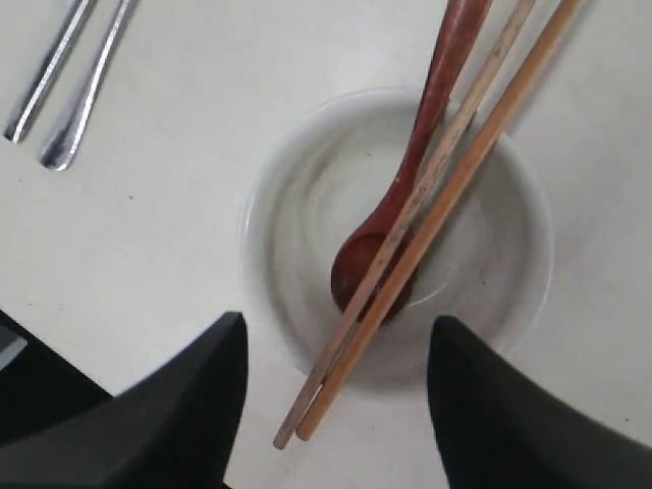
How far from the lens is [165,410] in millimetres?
76

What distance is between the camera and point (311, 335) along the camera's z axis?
0.767 ft

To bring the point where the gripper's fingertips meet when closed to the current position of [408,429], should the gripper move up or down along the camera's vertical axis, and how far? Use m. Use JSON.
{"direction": "down", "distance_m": 0.075}

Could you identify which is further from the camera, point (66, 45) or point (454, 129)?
point (66, 45)

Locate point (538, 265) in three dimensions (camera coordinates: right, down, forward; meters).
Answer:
(0.086, 0.017, 0.203)

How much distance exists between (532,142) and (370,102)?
3.60 inches

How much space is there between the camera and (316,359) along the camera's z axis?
0.732ft

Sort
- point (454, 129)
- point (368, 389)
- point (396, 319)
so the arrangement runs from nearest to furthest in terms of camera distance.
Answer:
point (454, 129), point (368, 389), point (396, 319)

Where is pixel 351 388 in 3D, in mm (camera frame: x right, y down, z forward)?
(12, 71, 217)

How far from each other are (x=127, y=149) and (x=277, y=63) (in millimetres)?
96

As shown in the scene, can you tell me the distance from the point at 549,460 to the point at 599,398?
22.5 centimetres

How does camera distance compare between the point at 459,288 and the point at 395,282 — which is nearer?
the point at 395,282

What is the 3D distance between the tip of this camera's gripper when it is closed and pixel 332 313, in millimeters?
131

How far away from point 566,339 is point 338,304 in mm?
114

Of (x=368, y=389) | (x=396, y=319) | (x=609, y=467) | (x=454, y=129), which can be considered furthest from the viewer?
(x=396, y=319)

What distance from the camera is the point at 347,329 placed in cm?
20.6

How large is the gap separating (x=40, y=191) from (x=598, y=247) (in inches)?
11.82

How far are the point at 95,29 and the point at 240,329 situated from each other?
0.229 meters

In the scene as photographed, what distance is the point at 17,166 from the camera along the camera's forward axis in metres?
0.291

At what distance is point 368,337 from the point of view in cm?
20.4

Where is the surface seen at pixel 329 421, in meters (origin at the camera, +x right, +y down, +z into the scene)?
(0.003, 0.108, 0.275)

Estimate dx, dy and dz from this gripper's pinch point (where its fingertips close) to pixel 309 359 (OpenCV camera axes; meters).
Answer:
(-0.008, 0.026, 0.101)

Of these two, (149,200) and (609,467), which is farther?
(149,200)

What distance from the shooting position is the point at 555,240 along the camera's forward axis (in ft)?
0.811

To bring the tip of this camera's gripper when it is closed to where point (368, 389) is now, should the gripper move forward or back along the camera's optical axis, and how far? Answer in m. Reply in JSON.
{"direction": "forward", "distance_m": 0.097}

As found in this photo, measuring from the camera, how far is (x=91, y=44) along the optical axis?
275mm

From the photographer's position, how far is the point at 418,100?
19.8 centimetres
